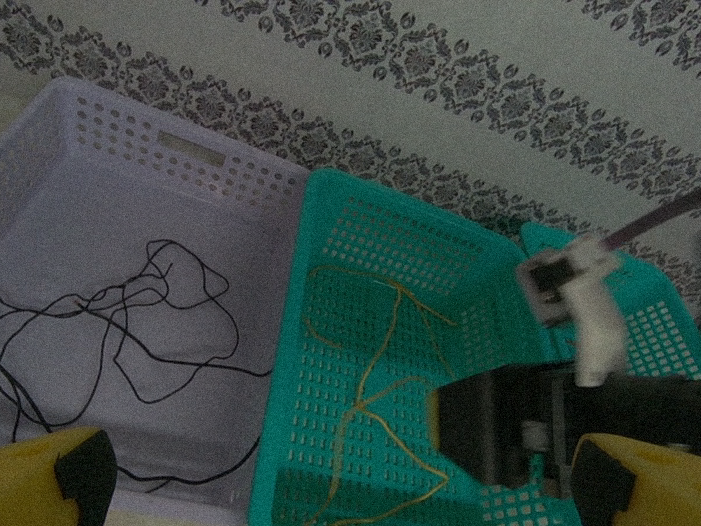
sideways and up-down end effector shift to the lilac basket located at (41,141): left: 26.8 cm and up: 0.9 cm
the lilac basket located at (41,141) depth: 40.7 cm
